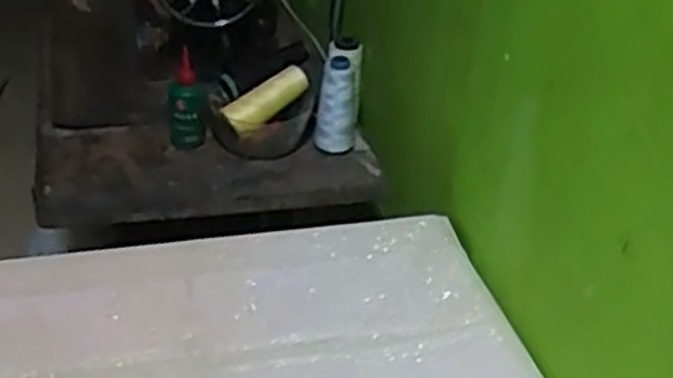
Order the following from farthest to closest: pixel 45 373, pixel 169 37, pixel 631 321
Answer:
1. pixel 169 37
2. pixel 45 373
3. pixel 631 321

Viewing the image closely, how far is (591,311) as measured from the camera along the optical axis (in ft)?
2.092

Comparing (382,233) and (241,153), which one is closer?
(382,233)

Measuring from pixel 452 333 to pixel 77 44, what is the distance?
2.085 feet

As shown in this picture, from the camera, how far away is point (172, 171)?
94.9 centimetres

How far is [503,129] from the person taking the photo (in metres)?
0.780

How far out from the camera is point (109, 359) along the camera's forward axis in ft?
2.321

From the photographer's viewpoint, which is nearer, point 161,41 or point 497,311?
point 497,311

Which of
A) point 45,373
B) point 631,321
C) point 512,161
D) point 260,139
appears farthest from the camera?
point 260,139

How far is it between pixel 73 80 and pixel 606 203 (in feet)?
2.589

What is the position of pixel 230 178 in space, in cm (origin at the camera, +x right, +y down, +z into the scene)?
(-11.8, -1.1, 93.0)

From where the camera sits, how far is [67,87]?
117.1cm

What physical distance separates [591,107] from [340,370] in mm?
294

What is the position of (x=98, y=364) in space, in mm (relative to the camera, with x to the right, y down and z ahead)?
(-201, 148, 702)

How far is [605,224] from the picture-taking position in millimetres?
620

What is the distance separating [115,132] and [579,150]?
56.9 cm

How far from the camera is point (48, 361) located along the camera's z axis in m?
0.704

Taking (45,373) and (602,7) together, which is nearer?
(602,7)

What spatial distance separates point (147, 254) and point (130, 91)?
1.413ft

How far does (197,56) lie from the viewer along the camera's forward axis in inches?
41.60

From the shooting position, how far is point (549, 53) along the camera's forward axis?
0.695 meters

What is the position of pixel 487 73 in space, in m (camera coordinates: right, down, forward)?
(0.138, -0.106, 0.788)

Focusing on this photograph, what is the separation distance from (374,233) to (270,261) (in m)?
0.114
